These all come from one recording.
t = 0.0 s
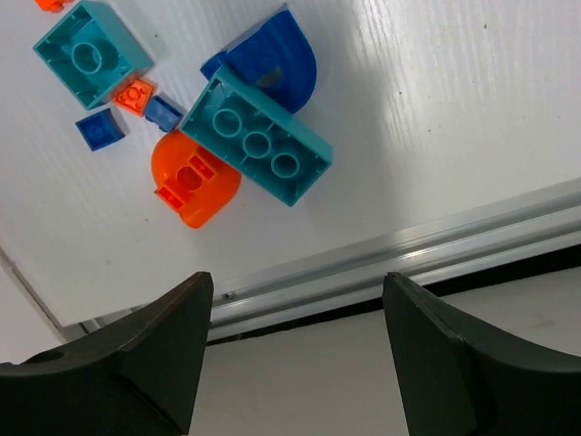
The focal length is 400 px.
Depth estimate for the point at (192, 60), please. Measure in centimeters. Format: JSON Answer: {"result_cm": 19.1}
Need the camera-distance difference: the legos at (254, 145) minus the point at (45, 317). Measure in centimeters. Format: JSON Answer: {"result_cm": -7.2}
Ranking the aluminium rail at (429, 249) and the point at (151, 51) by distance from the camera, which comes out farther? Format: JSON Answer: {"result": "aluminium rail at (429, 249)"}
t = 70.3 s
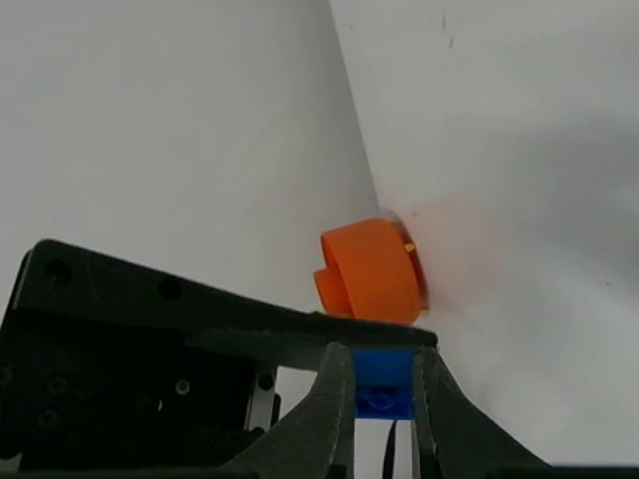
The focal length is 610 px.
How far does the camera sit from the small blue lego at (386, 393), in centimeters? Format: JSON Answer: {"result_cm": 14.1}
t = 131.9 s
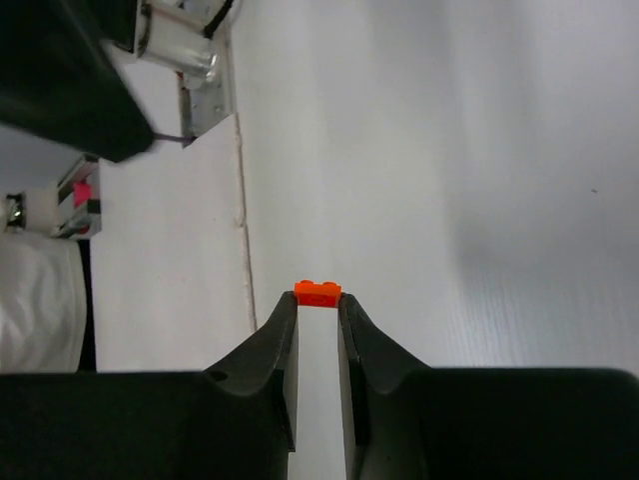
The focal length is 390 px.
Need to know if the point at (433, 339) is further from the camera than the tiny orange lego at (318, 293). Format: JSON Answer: {"result": true}
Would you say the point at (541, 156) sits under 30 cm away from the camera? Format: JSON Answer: {"result": true}
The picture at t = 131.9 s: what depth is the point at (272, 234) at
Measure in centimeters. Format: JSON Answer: {"result_cm": 39.3}
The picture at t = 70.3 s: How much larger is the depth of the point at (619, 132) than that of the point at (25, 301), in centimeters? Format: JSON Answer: {"result_cm": 9.8}
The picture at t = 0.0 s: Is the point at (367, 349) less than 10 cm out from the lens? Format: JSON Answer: {"result": false}
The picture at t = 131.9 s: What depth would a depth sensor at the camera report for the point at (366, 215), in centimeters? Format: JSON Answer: {"result_cm": 30.6}
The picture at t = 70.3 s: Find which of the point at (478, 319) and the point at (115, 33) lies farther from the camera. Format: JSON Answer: {"result": "point at (115, 33)"}
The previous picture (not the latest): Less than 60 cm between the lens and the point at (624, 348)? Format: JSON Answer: {"result": true}
